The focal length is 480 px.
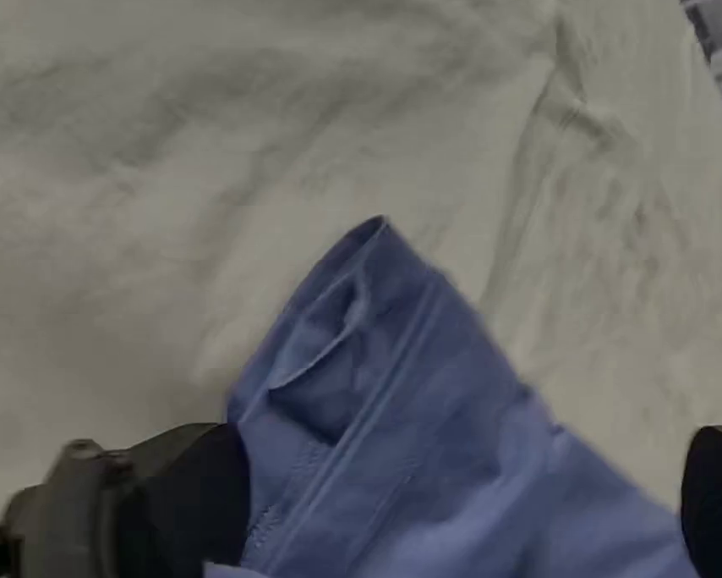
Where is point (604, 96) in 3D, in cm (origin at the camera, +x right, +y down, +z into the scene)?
(14.7, -11.7, 25.1)

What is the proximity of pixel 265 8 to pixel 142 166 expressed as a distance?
0.058 m

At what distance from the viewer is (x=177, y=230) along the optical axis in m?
0.107

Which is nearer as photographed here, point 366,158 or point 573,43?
point 366,158

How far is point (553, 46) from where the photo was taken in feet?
0.706

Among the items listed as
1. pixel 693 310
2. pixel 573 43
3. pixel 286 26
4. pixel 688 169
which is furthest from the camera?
pixel 688 169

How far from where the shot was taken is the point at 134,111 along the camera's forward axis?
101mm

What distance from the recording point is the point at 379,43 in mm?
145

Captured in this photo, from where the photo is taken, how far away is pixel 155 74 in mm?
102

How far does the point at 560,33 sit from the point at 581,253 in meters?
0.126

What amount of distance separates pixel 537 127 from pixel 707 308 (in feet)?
0.944

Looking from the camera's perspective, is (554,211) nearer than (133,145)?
No

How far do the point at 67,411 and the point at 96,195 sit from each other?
0.046 m

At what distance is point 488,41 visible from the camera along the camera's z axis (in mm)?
181

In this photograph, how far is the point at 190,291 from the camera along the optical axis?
0.109m

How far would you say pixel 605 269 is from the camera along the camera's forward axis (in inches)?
8.92

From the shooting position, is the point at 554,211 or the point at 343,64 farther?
the point at 554,211

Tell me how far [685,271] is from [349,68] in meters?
0.316

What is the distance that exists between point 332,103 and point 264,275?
56mm

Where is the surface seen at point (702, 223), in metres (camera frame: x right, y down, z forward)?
(0.323, -0.053, 0.377)

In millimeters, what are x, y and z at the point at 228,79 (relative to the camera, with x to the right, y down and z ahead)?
(-36, -52, 115)

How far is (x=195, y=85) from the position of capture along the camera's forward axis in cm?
11.0

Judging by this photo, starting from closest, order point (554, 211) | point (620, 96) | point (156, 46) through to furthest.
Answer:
point (156, 46) < point (554, 211) < point (620, 96)
